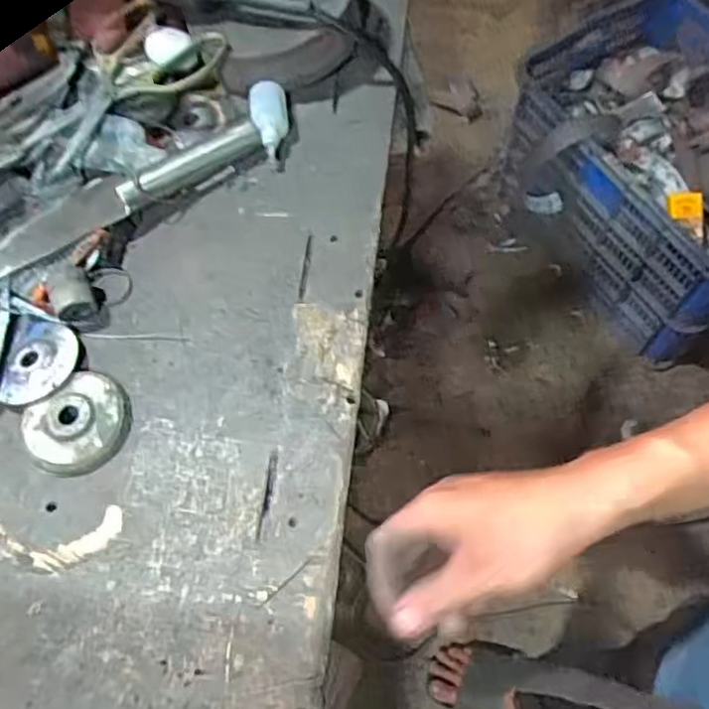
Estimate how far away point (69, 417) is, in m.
0.52
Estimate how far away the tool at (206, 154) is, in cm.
62.6
